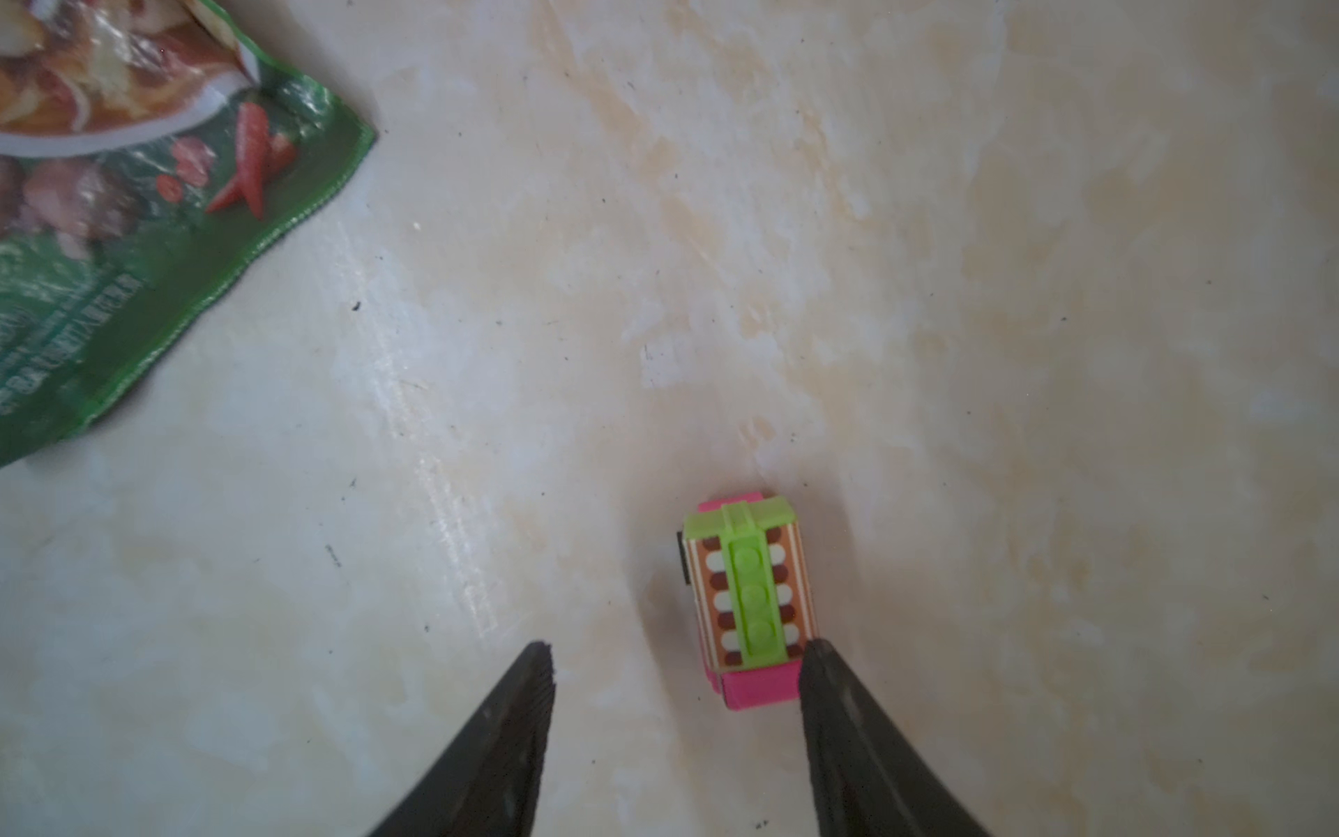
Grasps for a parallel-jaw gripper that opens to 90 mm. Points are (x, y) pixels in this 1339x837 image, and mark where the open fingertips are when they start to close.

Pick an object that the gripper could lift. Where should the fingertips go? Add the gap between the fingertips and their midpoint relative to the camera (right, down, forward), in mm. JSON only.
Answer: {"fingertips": [[647, 587], [825, 553]], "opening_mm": 48, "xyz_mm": [16, 43, 124]}

